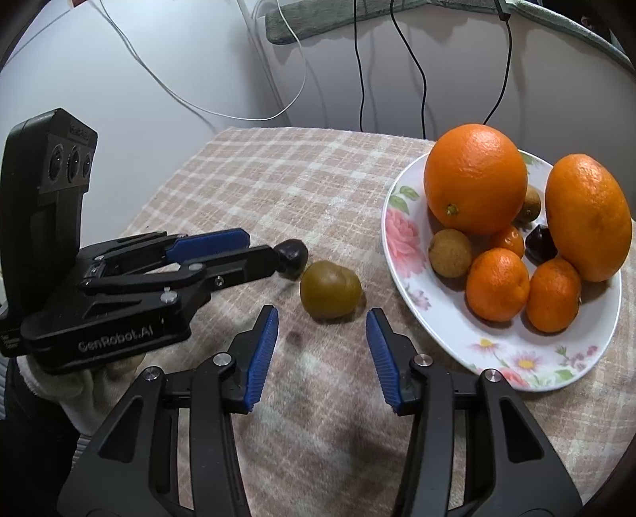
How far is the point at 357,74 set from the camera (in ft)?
1.148

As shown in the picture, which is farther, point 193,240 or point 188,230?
point 188,230

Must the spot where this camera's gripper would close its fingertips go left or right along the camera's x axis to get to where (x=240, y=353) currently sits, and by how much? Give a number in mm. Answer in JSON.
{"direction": "left", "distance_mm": 30}

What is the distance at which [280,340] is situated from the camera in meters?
0.141

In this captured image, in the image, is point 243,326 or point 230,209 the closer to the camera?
point 243,326

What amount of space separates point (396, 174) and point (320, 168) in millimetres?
73

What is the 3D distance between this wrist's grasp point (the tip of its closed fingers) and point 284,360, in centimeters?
3.5

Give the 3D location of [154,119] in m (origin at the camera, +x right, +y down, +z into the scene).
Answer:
(-0.261, -0.207, 0.278)

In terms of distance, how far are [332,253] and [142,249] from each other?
12.8cm

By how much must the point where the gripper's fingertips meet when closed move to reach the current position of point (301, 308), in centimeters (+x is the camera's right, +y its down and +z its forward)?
(-1.3, -0.1, 2.1)

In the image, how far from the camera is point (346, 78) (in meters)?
0.367

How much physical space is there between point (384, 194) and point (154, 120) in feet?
1.189

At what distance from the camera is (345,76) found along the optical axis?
1.200 ft

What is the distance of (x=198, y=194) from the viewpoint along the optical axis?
0.270 m

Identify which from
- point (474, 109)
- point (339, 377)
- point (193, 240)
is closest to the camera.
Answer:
point (339, 377)

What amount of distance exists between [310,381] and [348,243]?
9.5cm

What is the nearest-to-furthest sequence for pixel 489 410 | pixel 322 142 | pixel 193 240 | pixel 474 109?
1. pixel 489 410
2. pixel 193 240
3. pixel 322 142
4. pixel 474 109

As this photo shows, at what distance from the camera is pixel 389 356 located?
8.2 cm

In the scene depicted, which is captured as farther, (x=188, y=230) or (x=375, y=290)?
(x=188, y=230)

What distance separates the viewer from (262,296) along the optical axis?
0.535 ft

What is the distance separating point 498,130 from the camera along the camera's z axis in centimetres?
28.7

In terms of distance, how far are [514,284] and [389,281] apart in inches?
3.03

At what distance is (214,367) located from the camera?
69mm

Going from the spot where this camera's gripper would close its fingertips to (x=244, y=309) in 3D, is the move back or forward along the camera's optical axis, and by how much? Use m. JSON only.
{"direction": "forward", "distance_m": 0.031}

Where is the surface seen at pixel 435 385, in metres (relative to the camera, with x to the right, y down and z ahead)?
(0.037, 0.043, 0.063)

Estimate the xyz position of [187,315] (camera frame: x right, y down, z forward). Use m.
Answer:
(-0.051, 0.025, 0.083)

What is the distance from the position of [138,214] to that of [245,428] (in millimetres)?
341
